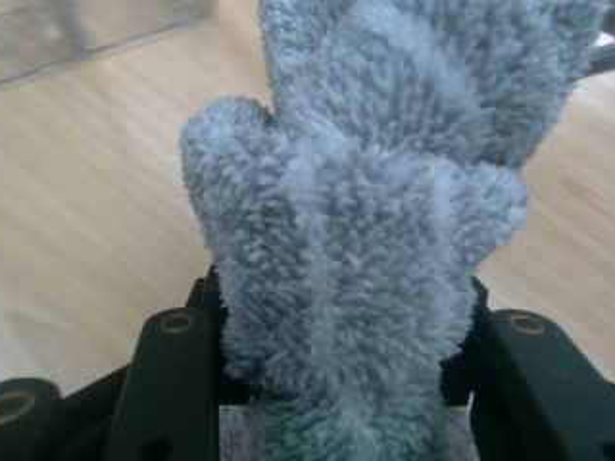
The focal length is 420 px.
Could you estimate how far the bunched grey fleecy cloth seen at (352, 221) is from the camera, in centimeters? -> Approximately 6.4 cm
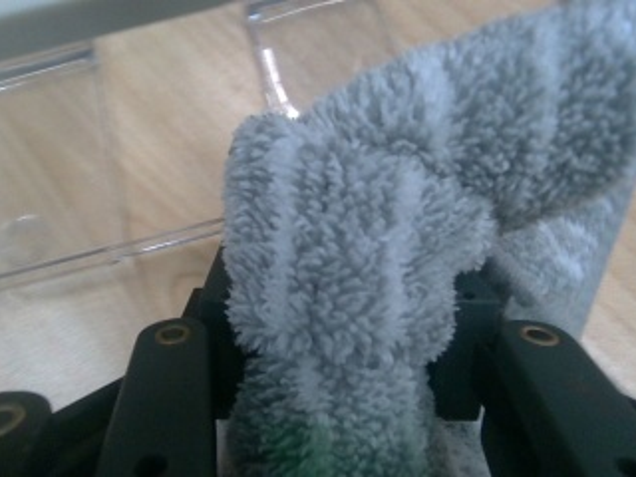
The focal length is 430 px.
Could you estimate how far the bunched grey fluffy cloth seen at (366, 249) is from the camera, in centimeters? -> Approximately 7.1 cm
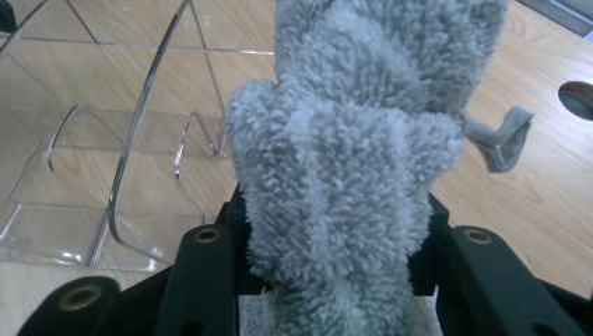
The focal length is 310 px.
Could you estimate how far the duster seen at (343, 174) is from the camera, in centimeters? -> Approximately 6.7 cm
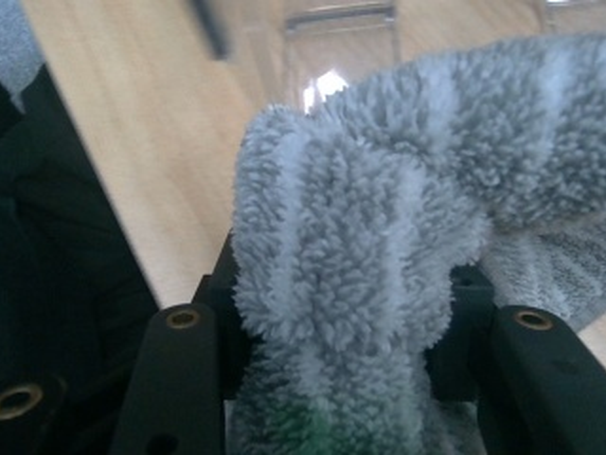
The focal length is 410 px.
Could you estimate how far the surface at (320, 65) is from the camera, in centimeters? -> Approximately 15.9 cm
